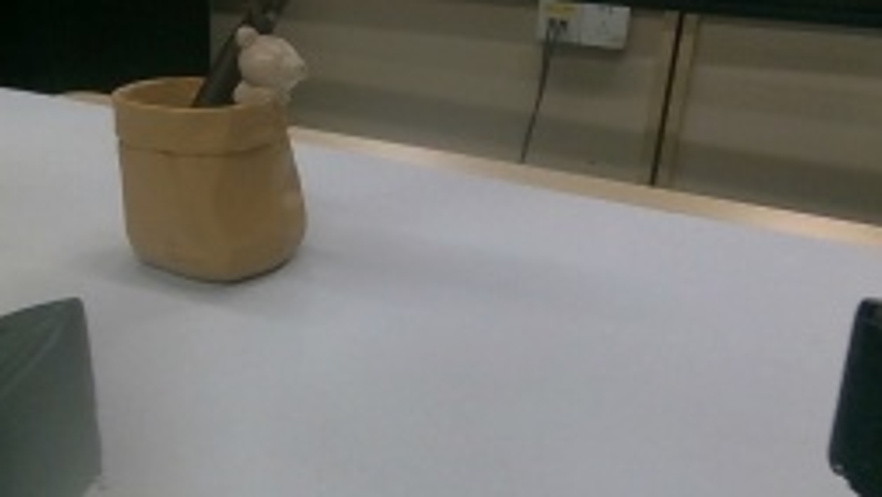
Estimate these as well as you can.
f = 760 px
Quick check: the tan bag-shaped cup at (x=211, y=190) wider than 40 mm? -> Yes
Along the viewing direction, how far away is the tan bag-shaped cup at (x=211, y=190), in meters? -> 0.322 m
